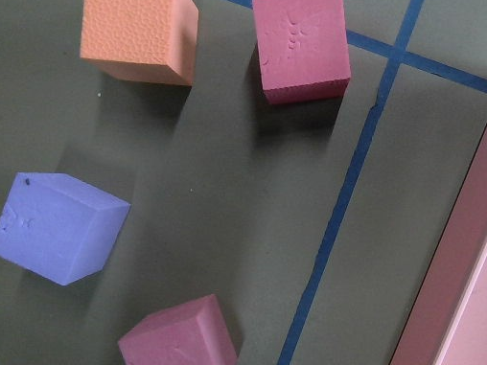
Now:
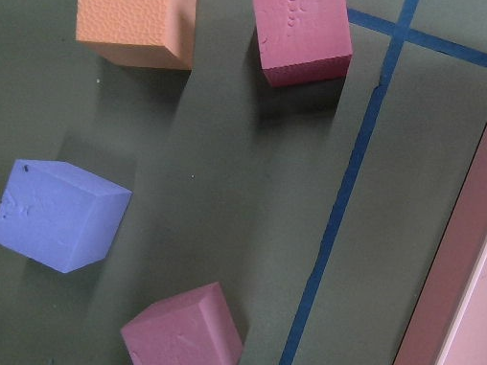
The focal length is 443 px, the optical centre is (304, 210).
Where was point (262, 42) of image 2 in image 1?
[263, 64]
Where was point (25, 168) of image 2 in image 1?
[26, 181]
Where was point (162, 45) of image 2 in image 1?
[165, 64]
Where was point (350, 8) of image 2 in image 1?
[349, 30]
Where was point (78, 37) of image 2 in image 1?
[82, 55]
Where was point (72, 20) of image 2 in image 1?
[75, 34]
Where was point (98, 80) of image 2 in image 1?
[99, 94]
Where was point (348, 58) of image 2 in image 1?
[346, 81]
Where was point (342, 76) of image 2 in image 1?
[340, 95]
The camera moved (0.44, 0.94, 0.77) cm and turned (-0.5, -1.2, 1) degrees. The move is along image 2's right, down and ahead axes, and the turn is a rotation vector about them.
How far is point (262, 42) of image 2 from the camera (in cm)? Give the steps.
Match in image 1: (263, 64)
Lens distortion: small
With the camera's turn undone = (263, 64) rotated by (0.5, 1.2, -1) degrees = (270, 61)
Disparity in y = 61 - 42 = 19 px
Pixels from centre = 61 - 210 = -149 px
Depth = (focal length * move down - pixels from centre * move ahead) / disparity = (443 * 0.94 - (-149) * 0.77) / 19 = (416.42 - (-114.73)) / 19 = 531.15 / 19 = 28.0 cm
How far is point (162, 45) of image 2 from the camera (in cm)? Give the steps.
Match in image 1: (165, 64)
Lens distortion: small
With the camera's turn undone = (165, 64) rotated by (0.5, 1.2, -1) degrees = (172, 63)
Disparity in y = 63 - 45 = 18 px
Pixels from centre = 63 - 210 = -147 px
Depth = (focal length * move down - pixels from centre * move ahead) / disparity = (443 * 0.94 - (-147) * 0.77) / 18 = (416.42 - (-113.19)) / 18 = 529.61 / 18 = 29.4 cm
